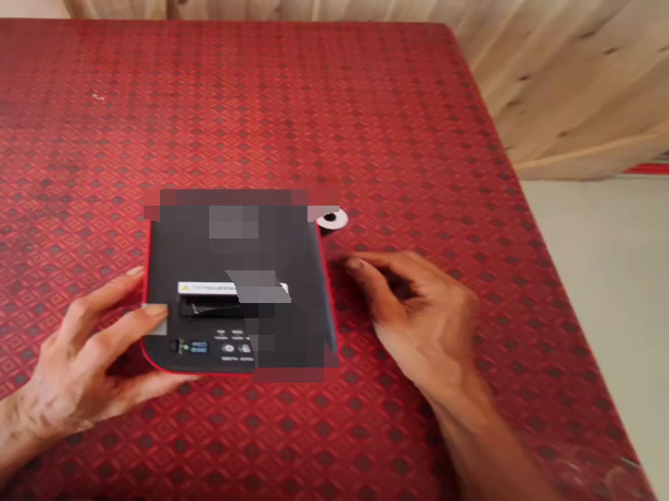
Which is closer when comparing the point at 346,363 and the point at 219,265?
the point at 219,265

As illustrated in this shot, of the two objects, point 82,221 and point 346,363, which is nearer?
point 82,221

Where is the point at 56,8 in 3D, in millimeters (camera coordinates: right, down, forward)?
(-421, -541, 401)

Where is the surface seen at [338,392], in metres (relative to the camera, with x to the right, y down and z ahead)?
(-0.002, 0.154, 0.349)

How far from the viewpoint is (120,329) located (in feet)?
0.61

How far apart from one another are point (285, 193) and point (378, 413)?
0.25 m

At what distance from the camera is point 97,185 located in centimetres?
30.6

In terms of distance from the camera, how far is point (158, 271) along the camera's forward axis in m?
0.22

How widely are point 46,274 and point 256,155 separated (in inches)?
11.01

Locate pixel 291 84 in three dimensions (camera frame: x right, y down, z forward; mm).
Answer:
(-40, -275, 441)

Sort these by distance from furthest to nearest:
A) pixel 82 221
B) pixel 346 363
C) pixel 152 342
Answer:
pixel 346 363 > pixel 82 221 > pixel 152 342

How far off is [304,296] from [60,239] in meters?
0.24

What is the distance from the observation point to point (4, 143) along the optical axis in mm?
275

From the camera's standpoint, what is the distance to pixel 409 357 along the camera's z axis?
0.33 meters

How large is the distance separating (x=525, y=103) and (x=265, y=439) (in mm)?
1097

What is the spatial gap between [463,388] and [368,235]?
16.9cm

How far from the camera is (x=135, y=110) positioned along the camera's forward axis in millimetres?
348

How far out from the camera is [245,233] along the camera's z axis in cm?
24.8

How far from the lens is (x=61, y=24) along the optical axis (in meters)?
0.34

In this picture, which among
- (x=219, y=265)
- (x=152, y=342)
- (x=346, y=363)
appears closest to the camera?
(x=152, y=342)

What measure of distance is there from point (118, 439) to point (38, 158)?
0.36m

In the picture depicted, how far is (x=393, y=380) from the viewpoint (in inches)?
14.61

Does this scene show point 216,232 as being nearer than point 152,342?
No
